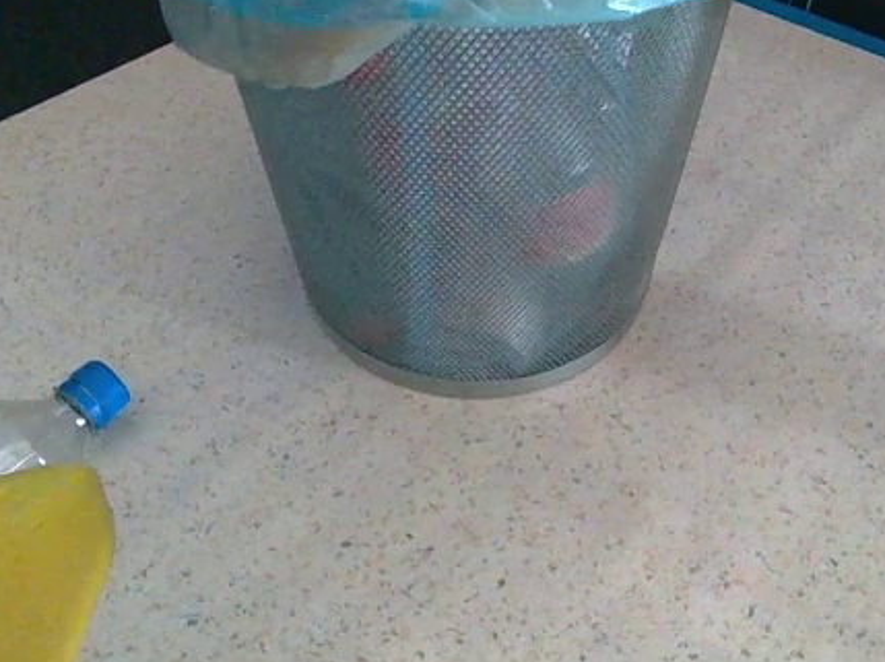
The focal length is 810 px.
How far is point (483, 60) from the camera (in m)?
0.275
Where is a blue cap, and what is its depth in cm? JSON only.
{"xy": [91, 386], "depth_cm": 39.0}
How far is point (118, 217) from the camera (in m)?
0.531
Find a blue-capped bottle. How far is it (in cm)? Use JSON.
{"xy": [5, 436], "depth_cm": 35.5}
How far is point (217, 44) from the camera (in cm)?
27.9
